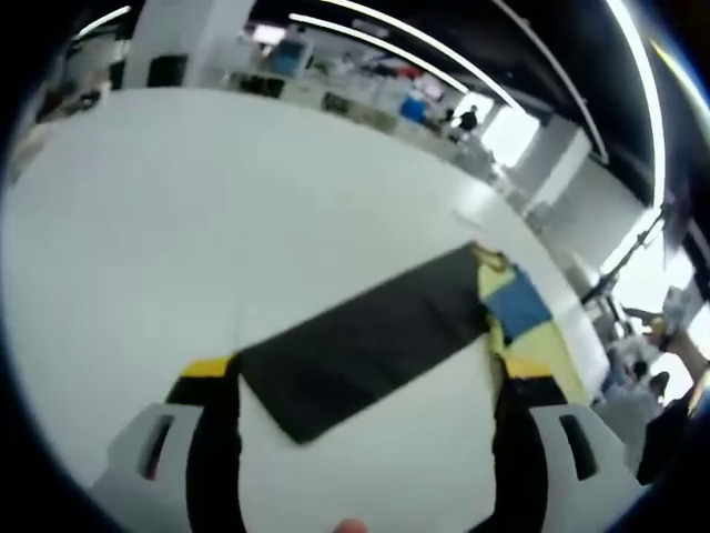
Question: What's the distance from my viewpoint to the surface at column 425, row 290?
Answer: 308 mm.

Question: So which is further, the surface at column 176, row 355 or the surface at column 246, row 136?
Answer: My answer is the surface at column 246, row 136.

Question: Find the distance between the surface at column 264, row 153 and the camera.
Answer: I'd say 393 mm.

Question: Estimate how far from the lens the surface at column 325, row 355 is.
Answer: About 191 mm.

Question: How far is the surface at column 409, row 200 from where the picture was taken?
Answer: Maybe 505 mm.

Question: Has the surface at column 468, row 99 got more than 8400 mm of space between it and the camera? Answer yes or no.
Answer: No

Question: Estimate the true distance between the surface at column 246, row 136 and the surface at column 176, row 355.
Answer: Estimated: 468 mm.

